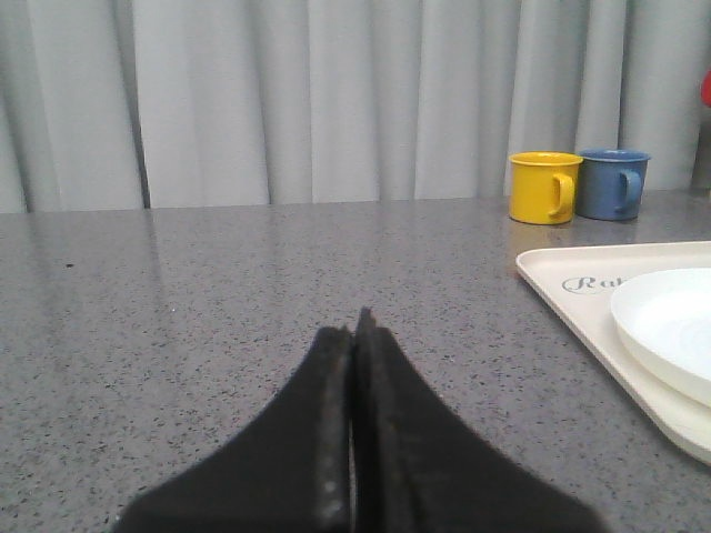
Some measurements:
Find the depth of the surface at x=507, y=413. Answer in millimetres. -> The camera is 276 mm from the surface at x=507, y=413.
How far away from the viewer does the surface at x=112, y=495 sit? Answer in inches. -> It's 9.1 in away.
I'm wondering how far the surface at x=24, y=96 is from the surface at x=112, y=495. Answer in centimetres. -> Somewhere around 60.7 cm.
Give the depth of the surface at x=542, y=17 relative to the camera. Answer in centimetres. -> The depth is 65.4 cm.
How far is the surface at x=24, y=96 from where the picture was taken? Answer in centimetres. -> I'd estimate 67.3 cm.
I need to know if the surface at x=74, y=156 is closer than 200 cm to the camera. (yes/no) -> yes
